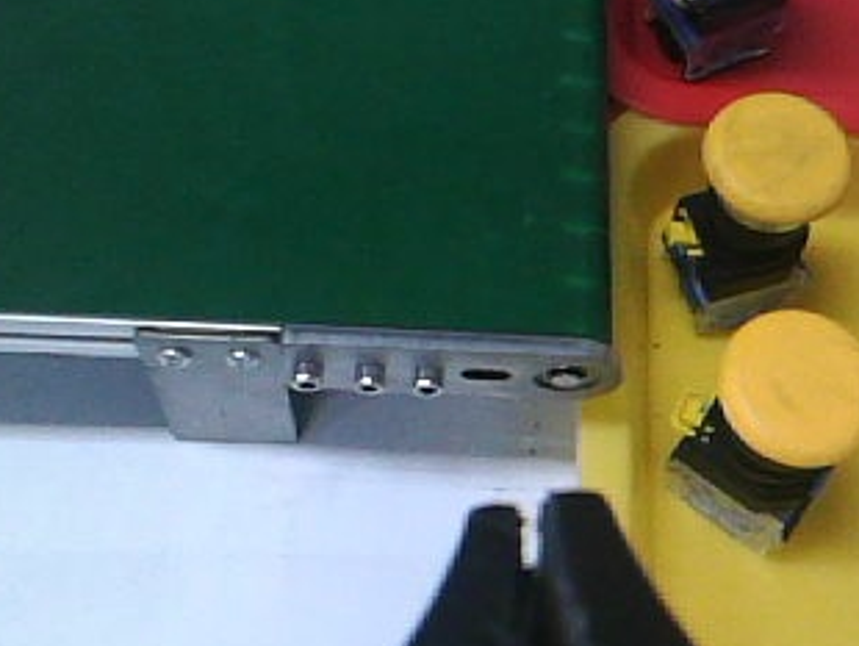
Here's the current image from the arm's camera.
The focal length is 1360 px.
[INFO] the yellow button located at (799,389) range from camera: 0.310 m
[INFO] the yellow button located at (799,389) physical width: 0.037 m
